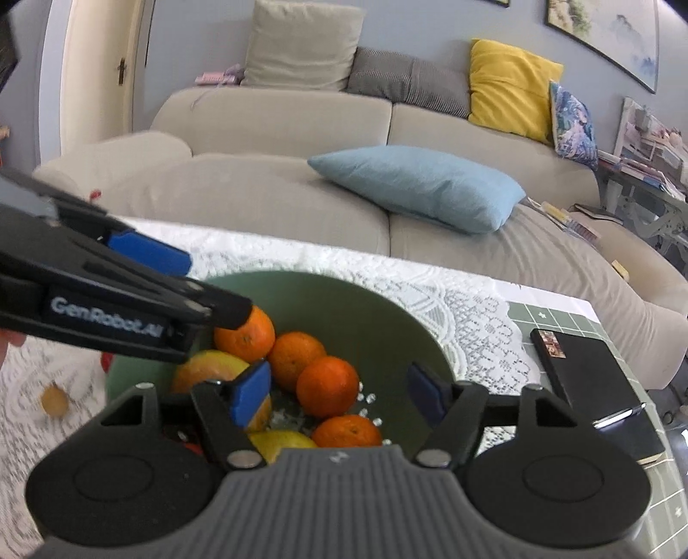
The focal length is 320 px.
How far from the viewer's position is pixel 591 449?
4.8cm

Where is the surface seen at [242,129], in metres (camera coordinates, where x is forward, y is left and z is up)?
(1.081, 0.371, 0.611)

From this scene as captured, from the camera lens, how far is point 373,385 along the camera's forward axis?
0.807 ft

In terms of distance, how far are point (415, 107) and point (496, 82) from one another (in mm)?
369

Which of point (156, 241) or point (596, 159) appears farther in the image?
point (596, 159)

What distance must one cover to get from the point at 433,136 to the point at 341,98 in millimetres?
375

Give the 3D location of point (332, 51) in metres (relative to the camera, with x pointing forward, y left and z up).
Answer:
(1.015, 0.030, 0.934)

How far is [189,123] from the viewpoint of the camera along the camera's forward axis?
1.079m

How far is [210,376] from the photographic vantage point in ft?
0.592

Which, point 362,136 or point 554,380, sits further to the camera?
point 362,136

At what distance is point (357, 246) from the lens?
21.70 inches

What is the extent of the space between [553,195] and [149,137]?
62.83 inches

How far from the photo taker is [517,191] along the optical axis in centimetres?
71.3

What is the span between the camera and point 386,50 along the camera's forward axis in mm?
1043

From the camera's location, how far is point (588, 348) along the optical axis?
1.079ft

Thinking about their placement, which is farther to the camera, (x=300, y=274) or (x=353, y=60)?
(x=353, y=60)

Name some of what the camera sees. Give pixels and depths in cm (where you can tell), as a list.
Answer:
- beige cushion (301, 44): 99.2 cm
- tabletop (555, 315): 41.7 cm
- grey checked cushion (400, 88): 104.0 cm
- beige sofa (266, 203): 61.2 cm
- white lace cloth (464, 302)
- light blue pillow (421, 185): 60.5 cm

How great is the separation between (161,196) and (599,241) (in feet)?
4.117
